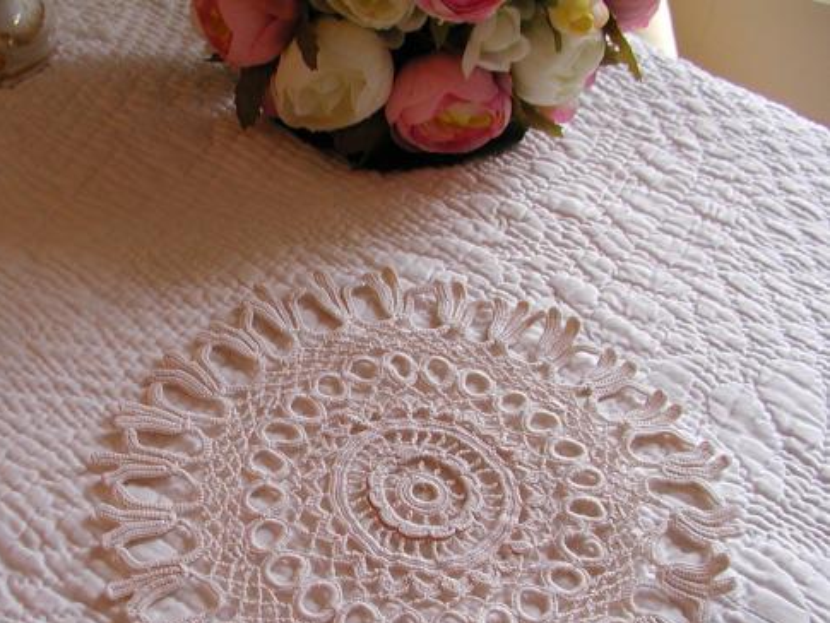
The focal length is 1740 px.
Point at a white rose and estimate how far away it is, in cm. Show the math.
Position in the image: (334, 77)
Endpoints: (278, 113), (385, 48)
Apparent span = √((385 - 278)² + (113 - 48)²) = 125 px
Physical span ≈ 6.0 cm
Distance = focal length · physical span / apparent span = 1740 · 6.0 / 125 = 83.5 cm
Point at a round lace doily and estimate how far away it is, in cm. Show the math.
Position in the image: (411, 529)
Endpoints: (103, 478), (729, 581)
Apparent span = √((729 - 103)² + (581 - 478)²) = 634 px
Physical span ≈ 26.1 cm
Distance = focal length · physical span / apparent span = 1740 · 26.1 / 634 = 71.6 cm
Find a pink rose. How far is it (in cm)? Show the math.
Position in the image: (447, 105)
Endpoints: (385, 106), (510, 106)
Apparent span = 510 - 385 = 125 px
Physical span ≈ 6.0 cm
Distance = focal length · physical span / apparent span = 1740 · 6.0 / 125 = 83.5 cm
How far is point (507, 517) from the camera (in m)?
0.723
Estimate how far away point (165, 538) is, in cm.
71.4
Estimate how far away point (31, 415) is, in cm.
74.8
